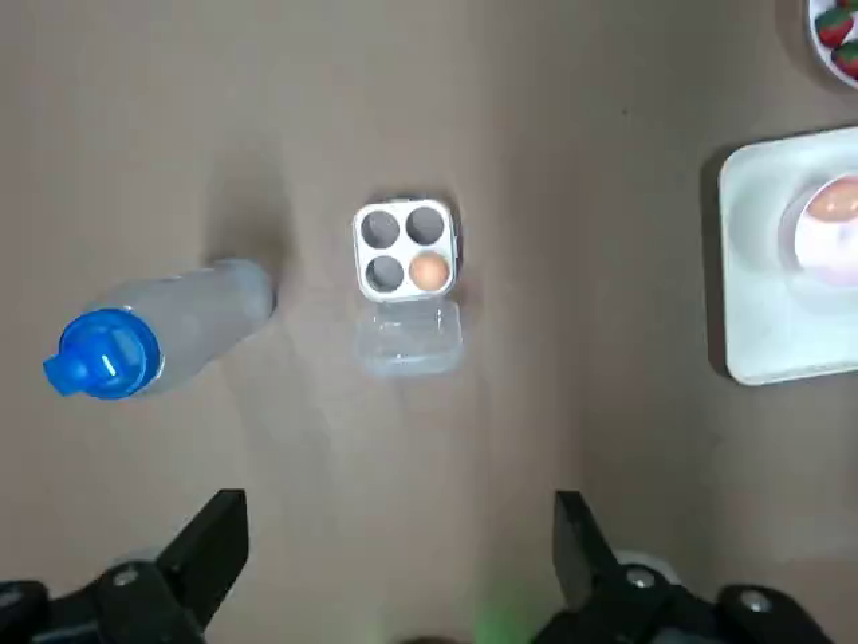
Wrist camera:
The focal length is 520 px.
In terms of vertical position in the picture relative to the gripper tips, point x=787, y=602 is further down.
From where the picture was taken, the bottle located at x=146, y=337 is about 0.361 metres away.
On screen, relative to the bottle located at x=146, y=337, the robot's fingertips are lower.
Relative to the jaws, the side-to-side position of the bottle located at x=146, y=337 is 0.194 metres to the left.
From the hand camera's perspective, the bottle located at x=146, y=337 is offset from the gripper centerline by 0.019 metres up.
